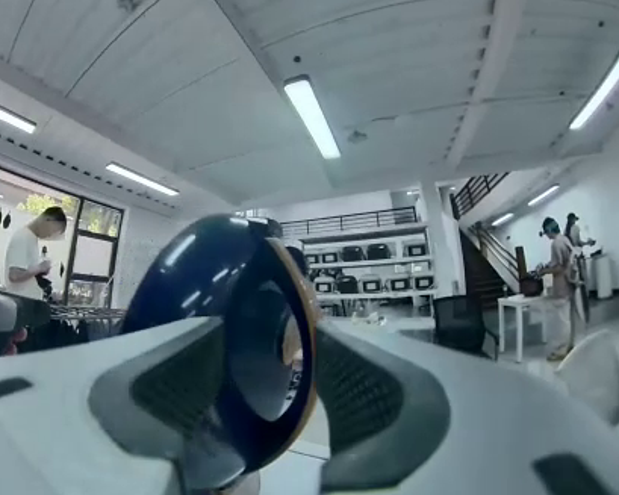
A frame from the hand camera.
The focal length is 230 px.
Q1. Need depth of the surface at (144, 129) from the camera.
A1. 1.96 m.

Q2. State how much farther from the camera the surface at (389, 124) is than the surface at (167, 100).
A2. The surface at (389, 124) is 0.75 m farther back.

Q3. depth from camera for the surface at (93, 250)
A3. The camera is 3.10 m from the surface at (93, 250).

